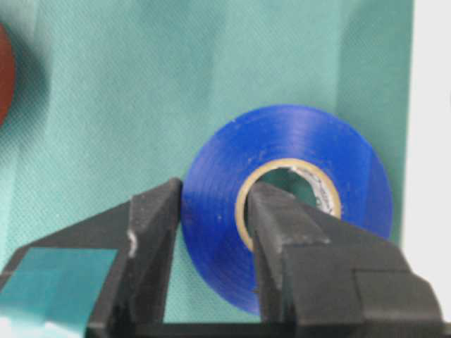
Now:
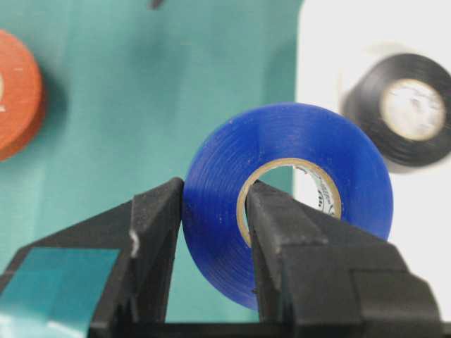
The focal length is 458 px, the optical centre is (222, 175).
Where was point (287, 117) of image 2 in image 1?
moved
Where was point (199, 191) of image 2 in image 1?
moved
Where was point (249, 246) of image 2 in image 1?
moved
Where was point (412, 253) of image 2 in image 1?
out of view
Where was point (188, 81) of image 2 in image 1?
[230, 54]
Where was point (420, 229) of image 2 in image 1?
out of view
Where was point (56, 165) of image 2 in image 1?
[36, 178]
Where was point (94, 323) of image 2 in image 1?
on the gripper
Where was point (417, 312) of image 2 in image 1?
on the gripper
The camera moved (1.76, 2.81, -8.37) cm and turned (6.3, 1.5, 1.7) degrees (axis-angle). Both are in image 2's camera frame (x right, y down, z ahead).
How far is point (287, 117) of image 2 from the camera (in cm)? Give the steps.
Same point in image 1: it moved, so can't triangulate
Estimated depth ≈ 14.8 cm
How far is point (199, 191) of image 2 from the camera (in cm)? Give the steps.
Same point in image 1: it moved, so can't triangulate
Estimated depth ≈ 14.4 cm
